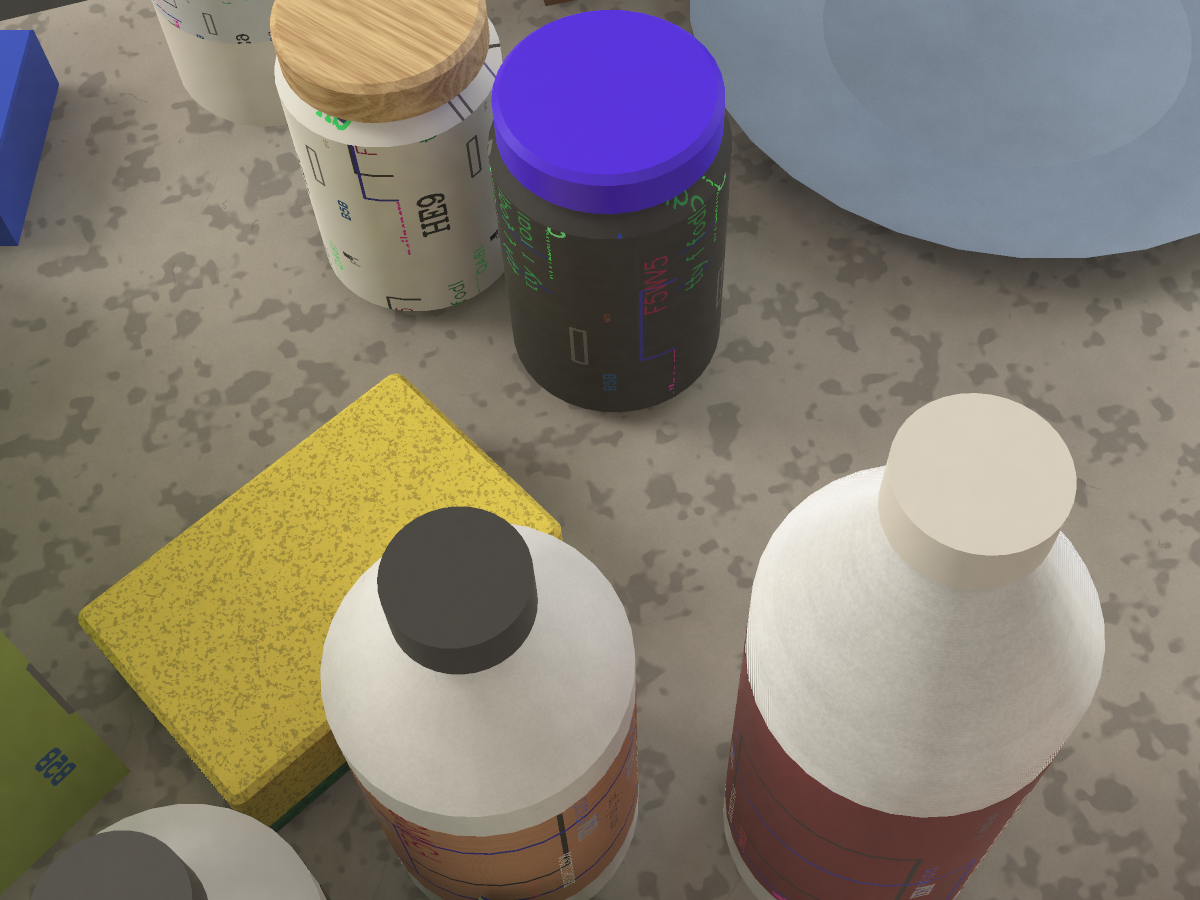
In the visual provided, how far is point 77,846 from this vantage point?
0.282 meters

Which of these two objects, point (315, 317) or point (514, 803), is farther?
point (315, 317)

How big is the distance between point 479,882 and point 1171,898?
182 millimetres

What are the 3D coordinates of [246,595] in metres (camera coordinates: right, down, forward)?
(-0.095, 0.039, 0.412)

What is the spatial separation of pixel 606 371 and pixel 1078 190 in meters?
0.175

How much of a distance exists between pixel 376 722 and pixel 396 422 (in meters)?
0.140

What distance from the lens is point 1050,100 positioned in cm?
53.0

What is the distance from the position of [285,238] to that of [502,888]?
246 millimetres

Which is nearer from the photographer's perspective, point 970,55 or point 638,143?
point 638,143

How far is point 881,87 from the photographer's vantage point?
535mm

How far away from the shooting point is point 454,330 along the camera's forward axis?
1.622 feet

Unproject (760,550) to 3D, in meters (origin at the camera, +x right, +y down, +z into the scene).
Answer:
(0.047, 0.030, 0.452)

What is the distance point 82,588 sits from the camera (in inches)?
17.81

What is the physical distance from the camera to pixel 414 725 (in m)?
0.307

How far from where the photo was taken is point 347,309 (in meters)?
0.500

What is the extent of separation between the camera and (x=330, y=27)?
419mm

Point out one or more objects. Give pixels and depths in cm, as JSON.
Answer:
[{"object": "bottle", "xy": [489, 709], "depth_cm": 30.4}, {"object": "sponge", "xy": [280, 590], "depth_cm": 41.2}]
